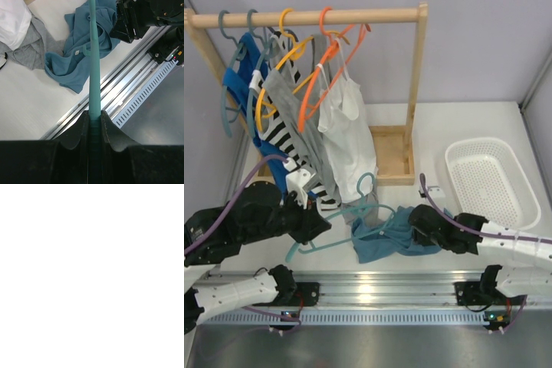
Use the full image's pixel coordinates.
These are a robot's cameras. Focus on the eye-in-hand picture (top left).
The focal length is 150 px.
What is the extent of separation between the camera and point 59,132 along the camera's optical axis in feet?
1.418

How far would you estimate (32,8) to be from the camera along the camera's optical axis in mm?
426

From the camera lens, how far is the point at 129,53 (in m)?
0.508

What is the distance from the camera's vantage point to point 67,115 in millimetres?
441

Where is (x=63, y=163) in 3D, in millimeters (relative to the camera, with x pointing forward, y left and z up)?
(47, 9, -22)

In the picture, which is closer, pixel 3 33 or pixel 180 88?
pixel 3 33

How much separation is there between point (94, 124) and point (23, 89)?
34.9cm

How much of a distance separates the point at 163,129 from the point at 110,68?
0.953ft

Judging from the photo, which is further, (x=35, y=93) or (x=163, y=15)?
(x=35, y=93)

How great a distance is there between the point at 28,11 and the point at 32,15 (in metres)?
0.029

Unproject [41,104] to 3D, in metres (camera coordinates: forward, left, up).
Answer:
(0.421, 0.142, -0.036)

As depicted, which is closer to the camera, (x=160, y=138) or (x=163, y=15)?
(x=163, y=15)

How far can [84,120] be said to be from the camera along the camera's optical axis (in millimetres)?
107

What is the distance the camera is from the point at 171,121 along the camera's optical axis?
0.541 m

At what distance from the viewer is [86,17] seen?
1.380 feet

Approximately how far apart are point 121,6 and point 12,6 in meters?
0.242

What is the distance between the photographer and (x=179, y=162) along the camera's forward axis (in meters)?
0.030
